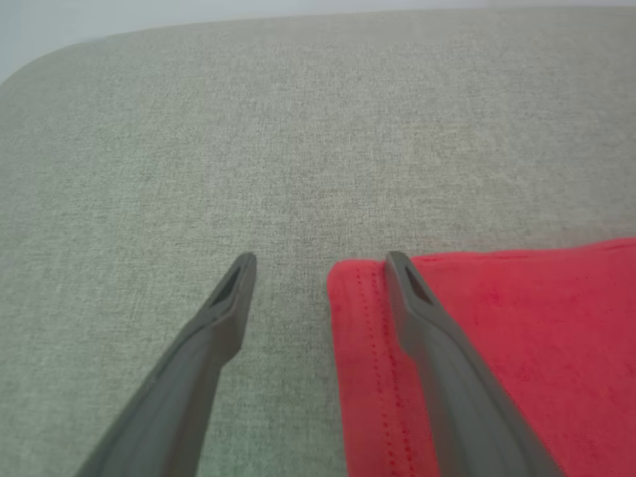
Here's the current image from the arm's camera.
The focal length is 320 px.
* **point 345,239 depth estimate:** 13 centimetres
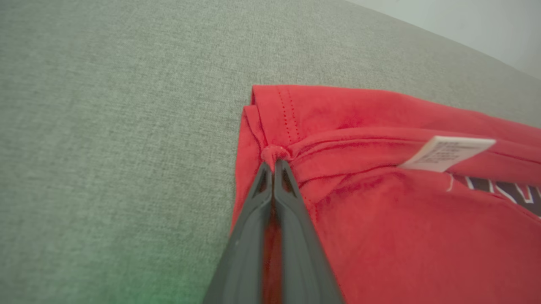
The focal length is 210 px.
* **point 157,253 depth estimate:** 8 centimetres
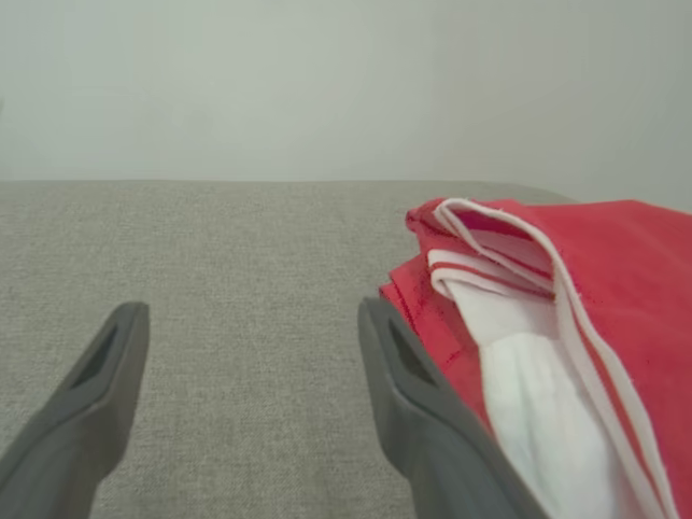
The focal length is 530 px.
* **point 601,190 depth estimate:** 62 centimetres
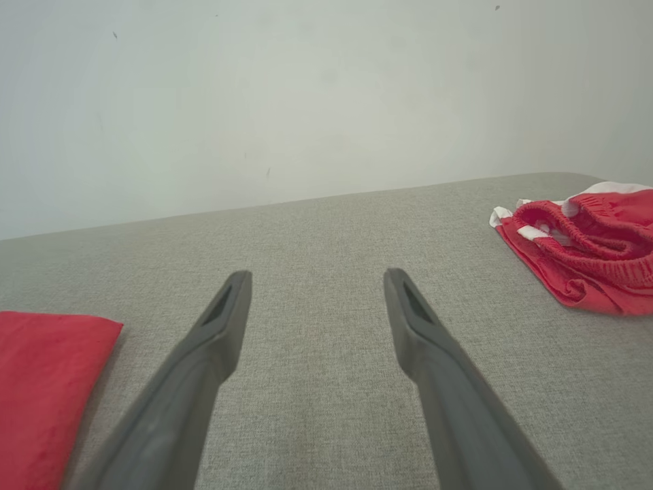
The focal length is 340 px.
* **the crumpled garment at 635,244 depth estimate:** 21 centimetres
